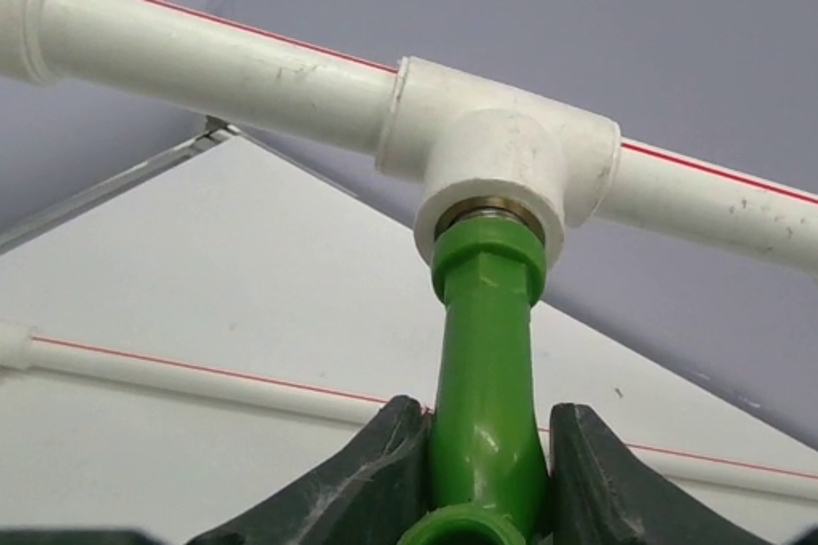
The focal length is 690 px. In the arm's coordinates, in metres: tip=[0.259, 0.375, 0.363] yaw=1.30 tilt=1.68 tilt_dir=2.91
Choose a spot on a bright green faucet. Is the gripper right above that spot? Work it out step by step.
Bright green faucet: pixel (484, 376)
Where the gripper would land: (489, 407)
Gap right in the picture: about -0.006 m
Gap up in the picture: about -0.008 m (measured parallel to the ground, though from here the point appears above the landing spot)
Picture right, in the arm's axes = (cos(yaw), sin(yaw)) = (cos(1.30), sin(1.30)) = (0.267, 0.964)
Picture up, in the arm's axes = (-sin(yaw), cos(yaw)) = (-0.964, 0.267)
Move = gap right * picture right + gap up * picture up = -0.006 * (0.267, 0.964) + (-0.008) * (-0.964, 0.267) = (0.006, -0.008) m
Target = tip + move = (0.259, 0.375) + (0.006, -0.008) = (0.265, 0.367) m
Length of the move = sqrt(0.006^2 + (-0.008)^2) = 0.010 m
Lined up (within 0.02 m)? 0.010 < 0.02, so yes
